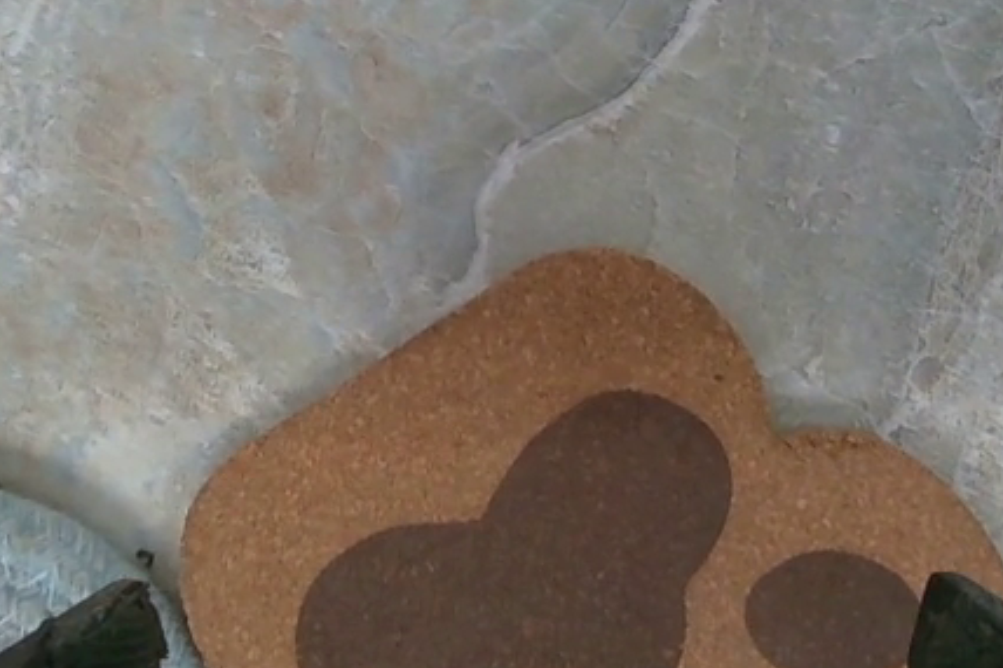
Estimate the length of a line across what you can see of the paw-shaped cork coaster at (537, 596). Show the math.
Actual size ~ 11.6 cm
Edges: (186, 551), (992, 551)
Apparent size = 992 - 186 = 806 px
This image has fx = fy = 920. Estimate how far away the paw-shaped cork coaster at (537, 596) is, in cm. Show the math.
Distance = focal length * actual size / apparent size = 920 * 11.6 / 806 = 13.2 cm
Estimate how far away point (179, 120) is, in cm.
13.7
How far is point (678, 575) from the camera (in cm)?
13.1
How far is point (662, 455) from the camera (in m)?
0.131
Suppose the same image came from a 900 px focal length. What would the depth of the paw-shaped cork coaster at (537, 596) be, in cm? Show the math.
Distance = focal length * actual size / apparent size = 900 * 11.6 / 806 = 13.0 cm
